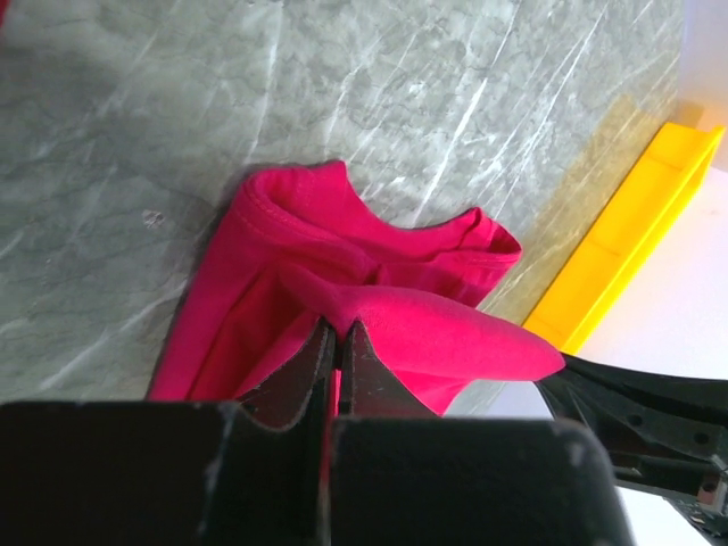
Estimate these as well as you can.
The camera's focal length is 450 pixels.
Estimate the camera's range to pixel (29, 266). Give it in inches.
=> 4.7 inches
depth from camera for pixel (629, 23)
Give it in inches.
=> 12.2 inches
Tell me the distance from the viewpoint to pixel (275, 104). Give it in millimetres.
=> 146 millimetres
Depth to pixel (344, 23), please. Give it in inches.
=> 5.8 inches
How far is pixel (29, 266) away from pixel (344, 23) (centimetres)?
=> 12.0 centimetres
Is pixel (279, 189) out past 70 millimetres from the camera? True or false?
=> true
